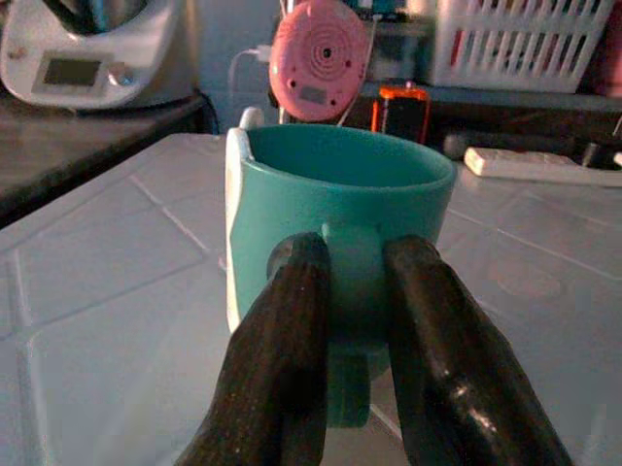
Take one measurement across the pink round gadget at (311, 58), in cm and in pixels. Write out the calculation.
Real size ≈ 13.0 cm
Opposite edges: (272, 48), (366, 72)
Apparent size = √((366 - 272)² + (72 - 48)²) = 97 px
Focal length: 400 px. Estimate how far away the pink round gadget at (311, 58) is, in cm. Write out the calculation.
Depth = focal length · real size / apparent size = 400 · 13.0 / 97 = 53.6 cm
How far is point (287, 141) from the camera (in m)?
0.178
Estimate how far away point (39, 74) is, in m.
0.647
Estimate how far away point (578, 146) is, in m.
0.459
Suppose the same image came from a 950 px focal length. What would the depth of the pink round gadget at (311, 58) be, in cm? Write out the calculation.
Depth = focal length · real size / apparent size = 950 · 13.0 / 97 = 127.3 cm
